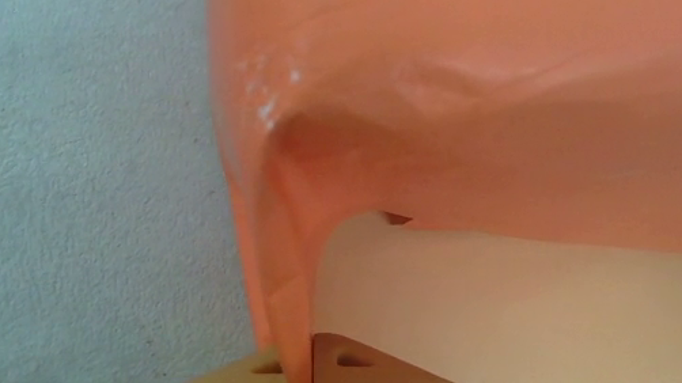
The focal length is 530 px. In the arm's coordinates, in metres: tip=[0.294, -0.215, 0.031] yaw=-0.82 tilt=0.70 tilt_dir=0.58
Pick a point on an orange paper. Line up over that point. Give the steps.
Orange paper: at (368, 18)
Spot straight below the gripper: (301, 352)
Offset right in the image ≈ 0.013 m
Offset up in the image ≈ 0.070 m
Image right, in the arm's axes = (cos(yaw), sin(yaw)) = (cos(-0.82), sin(-0.82)) = (0.682, -0.731)
Image up, in the arm's axes = (-sin(yaw), cos(yaw)) = (0.731, 0.682)
Move = offset right × image right + offset up × image up = 0.013 × (0.682, -0.731) + 0.070 × (0.731, 0.682) = (0.060, 0.038) m
New position = tip + move = (0.294, -0.215) + (0.060, 0.038) = (0.354, -0.177) m
Distance to move = √(0.060² + 0.038²) = 0.071 m
Lined up already (within 0.02 m)? 0.071 ≥ 0.02, so no
